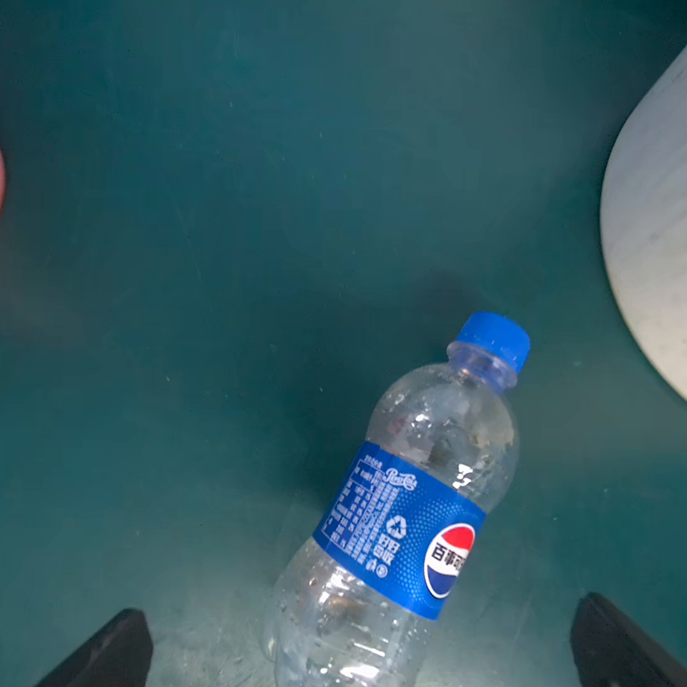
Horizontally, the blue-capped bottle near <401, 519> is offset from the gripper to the right.
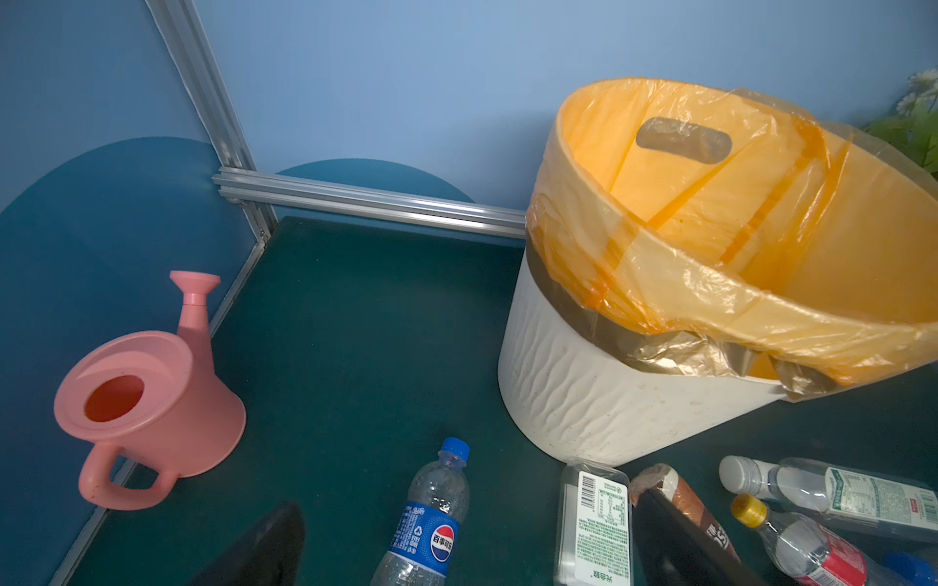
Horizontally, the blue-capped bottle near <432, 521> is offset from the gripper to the left.
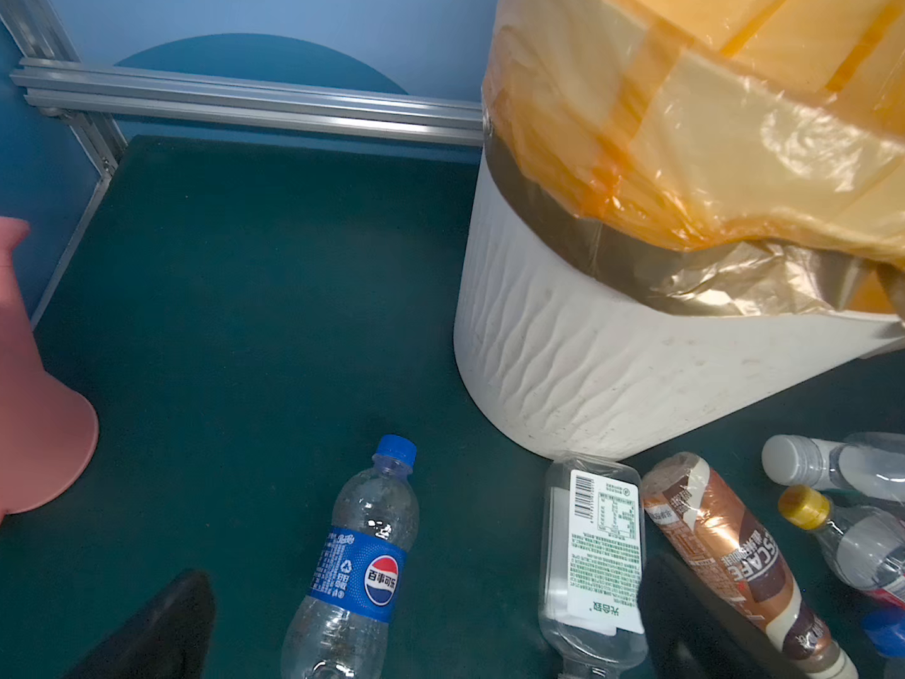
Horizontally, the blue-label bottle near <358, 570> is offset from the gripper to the left.
